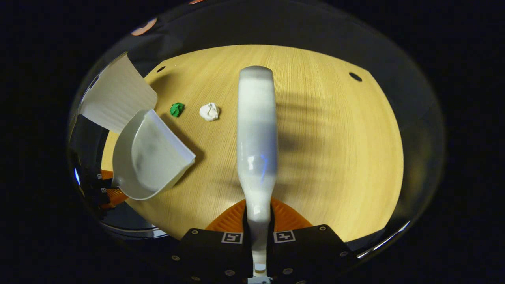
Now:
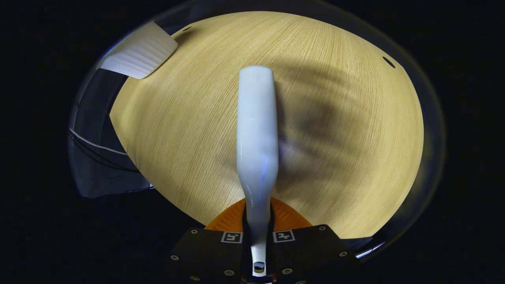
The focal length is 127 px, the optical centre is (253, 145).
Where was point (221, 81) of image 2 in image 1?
hidden
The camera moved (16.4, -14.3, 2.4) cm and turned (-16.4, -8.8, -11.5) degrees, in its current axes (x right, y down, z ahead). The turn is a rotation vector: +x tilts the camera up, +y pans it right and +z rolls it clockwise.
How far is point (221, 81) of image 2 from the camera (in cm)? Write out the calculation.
Same point in image 1: hidden, so can't triangulate
Depth ≈ 16.4 cm
